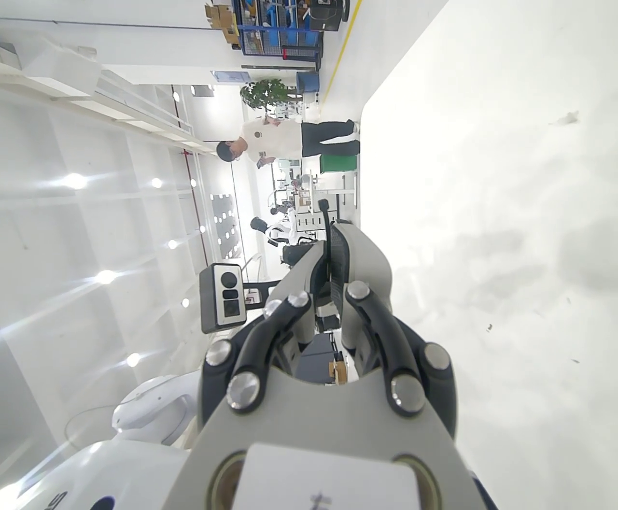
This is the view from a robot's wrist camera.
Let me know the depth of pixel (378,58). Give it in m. around 1.968 m
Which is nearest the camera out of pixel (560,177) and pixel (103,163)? pixel (560,177)
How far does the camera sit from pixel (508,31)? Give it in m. around 0.192 m
